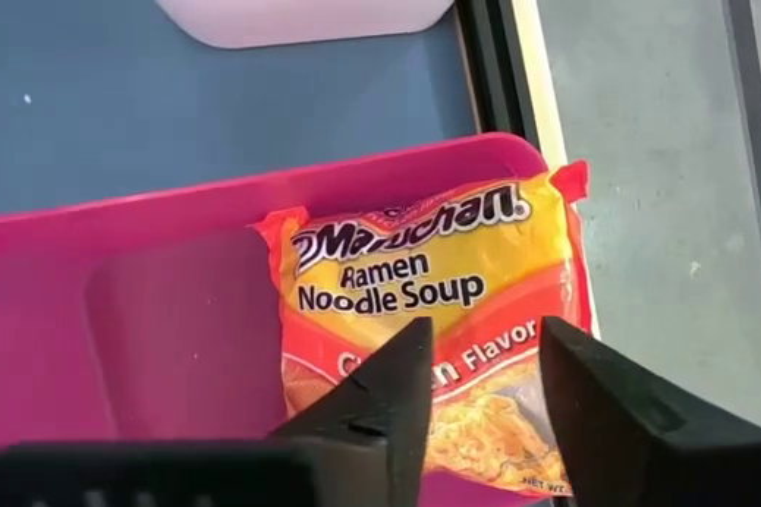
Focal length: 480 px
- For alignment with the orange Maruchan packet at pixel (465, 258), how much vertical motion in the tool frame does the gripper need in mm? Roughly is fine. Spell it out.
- up by ten millimetres
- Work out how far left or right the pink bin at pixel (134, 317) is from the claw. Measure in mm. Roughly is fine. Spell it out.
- left by one hundred thirty-seven millimetres
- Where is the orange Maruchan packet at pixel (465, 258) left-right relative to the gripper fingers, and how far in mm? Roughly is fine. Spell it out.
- left by seven millimetres
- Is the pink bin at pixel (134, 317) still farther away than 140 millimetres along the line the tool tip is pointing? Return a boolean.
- false
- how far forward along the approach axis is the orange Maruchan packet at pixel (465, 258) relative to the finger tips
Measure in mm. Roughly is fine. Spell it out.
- thirty-four millimetres
